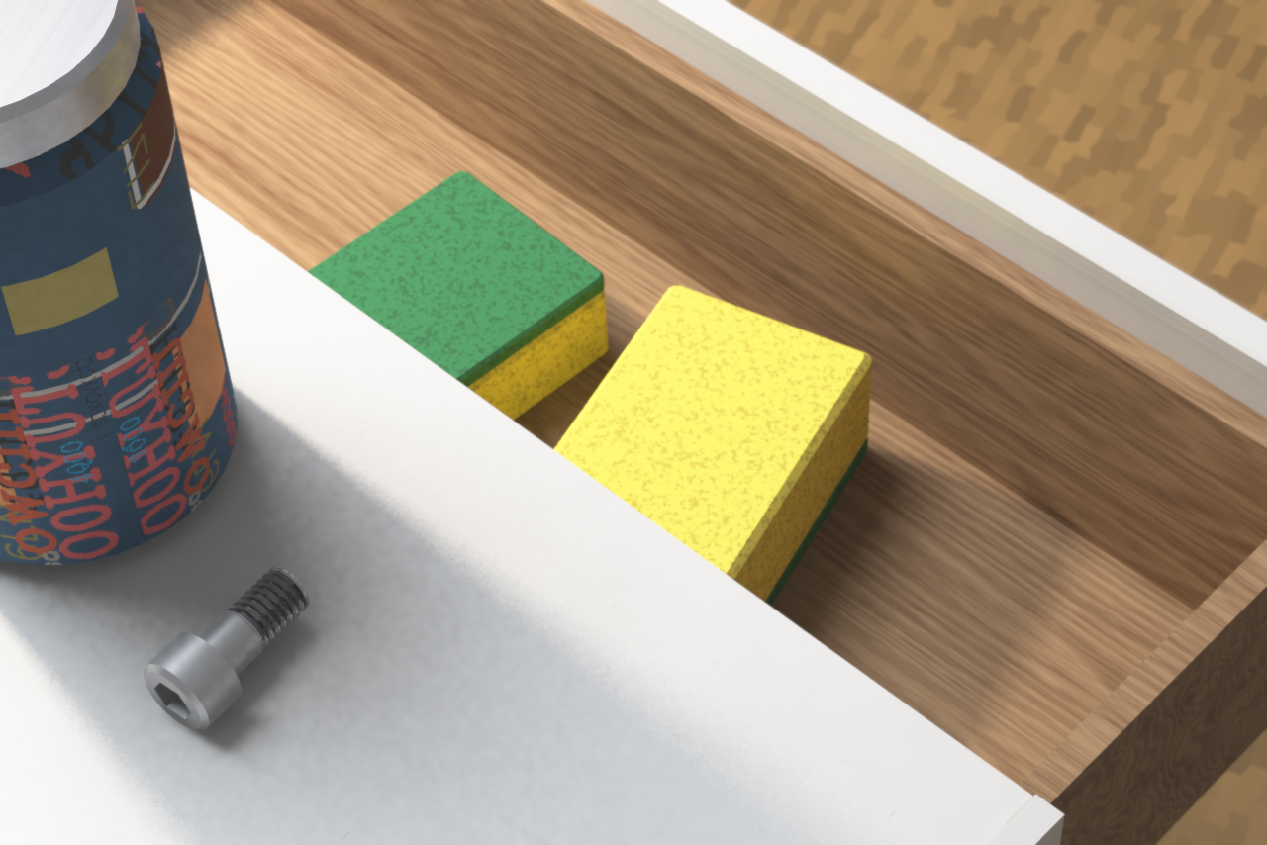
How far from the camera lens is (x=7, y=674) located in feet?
2.011

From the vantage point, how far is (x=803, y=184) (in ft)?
2.471

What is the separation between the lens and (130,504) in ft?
2.023

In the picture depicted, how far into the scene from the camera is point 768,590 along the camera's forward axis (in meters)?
0.736

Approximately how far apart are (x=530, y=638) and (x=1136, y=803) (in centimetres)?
15.7

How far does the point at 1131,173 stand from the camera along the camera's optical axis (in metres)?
1.455

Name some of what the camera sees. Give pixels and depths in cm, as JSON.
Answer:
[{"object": "bolt", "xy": [223, 651], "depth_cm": 59.7}]

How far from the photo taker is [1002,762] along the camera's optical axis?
0.711m

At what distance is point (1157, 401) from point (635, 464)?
13.4 centimetres

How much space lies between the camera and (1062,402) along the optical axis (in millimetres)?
727

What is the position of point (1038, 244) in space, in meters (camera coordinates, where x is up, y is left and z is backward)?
(0.045, -0.102, -0.708)

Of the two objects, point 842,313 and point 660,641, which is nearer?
point 660,641

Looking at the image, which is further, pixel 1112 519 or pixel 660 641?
pixel 1112 519

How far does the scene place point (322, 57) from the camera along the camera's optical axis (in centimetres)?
89.2

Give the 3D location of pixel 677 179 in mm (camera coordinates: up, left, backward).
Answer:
(69, -12, -797)

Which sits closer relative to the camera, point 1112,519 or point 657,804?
point 657,804

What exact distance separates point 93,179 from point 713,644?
0.168 metres

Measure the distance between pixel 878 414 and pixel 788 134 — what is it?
8.7cm
